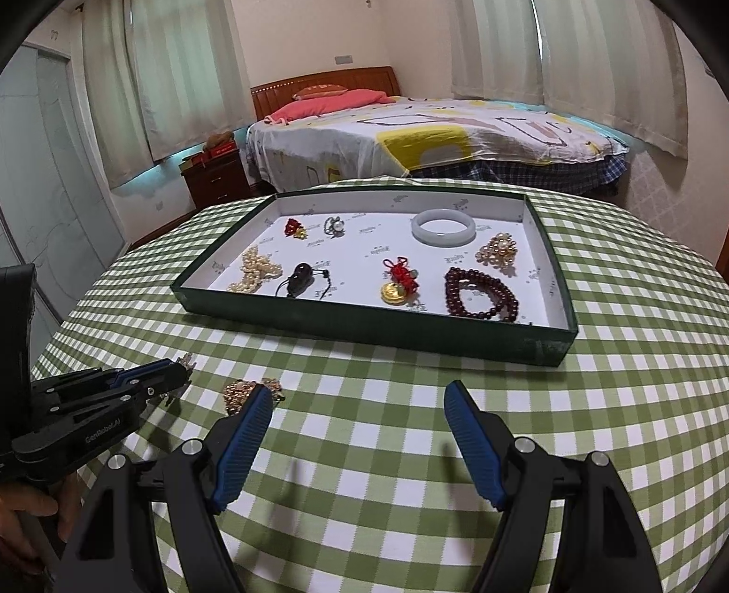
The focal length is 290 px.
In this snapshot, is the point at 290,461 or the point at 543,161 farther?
the point at 543,161

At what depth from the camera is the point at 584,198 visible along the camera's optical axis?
0.400 metres

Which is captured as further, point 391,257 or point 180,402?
point 391,257

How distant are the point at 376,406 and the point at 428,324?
0.181 feet

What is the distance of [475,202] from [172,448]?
1.202 feet

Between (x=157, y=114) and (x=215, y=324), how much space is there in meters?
2.381

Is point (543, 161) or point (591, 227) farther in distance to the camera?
point (543, 161)

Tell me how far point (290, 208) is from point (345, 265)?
0.171 metres

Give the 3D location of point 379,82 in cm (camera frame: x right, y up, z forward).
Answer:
(15.9, 206.2, 220.1)

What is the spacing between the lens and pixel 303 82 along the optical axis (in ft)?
6.350

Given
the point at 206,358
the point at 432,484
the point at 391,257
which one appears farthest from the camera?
the point at 391,257

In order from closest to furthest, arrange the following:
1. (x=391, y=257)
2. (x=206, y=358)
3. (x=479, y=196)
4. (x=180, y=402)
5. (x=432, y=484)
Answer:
(x=432, y=484), (x=180, y=402), (x=206, y=358), (x=391, y=257), (x=479, y=196)

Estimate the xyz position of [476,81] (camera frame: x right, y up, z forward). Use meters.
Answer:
(0.768, 1.477, 1.442)

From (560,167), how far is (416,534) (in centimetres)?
101.1

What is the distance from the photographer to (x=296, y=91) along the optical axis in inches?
77.02

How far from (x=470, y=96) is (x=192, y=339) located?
2.199m

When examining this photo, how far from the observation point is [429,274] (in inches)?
9.43

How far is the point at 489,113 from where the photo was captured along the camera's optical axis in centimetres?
89.9

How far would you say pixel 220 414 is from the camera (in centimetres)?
16.1

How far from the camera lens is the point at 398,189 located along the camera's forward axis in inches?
12.72

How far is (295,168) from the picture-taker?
99.0 cm

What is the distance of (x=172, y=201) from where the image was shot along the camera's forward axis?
1978mm

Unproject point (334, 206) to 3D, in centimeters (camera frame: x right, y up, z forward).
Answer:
(-3.8, 11.7, 36.0)
